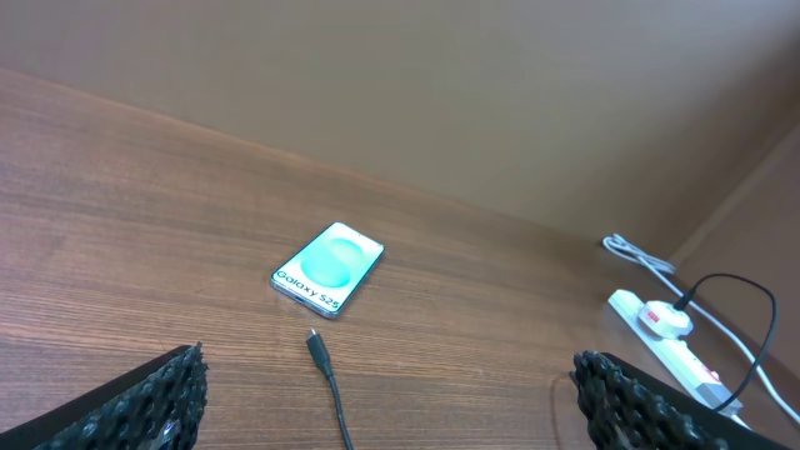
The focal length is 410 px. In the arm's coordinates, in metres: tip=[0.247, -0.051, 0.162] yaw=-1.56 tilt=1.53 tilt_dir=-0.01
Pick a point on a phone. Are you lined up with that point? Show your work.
Phone: pixel (320, 276)
Where the gripper would land if lowered vertically: below the picture
Offset right in the picture: about -0.006 m
Offset up in the picture: about 0.248 m
Picture right, in the arm's axes = (cos(yaw), sin(yaw)) = (cos(-1.56), sin(-1.56)) = (0.011, -1.000)
Picture up, in the arm's axes = (-sin(yaw), cos(yaw)) = (1.000, 0.011)
Move = offset right * picture right + offset up * picture up = -0.006 * (0.011, -1.000) + 0.248 * (1.000, 0.011) = (0.248, 0.009) m
New position = tip + move = (0.247, -0.051) + (0.248, 0.009) = (0.495, -0.042) m
Distance to move = sqrt(0.248^2 + 0.009^2) = 0.248 m
Lined up (within 0.02 m)? 0.248 >= 0.02, so no
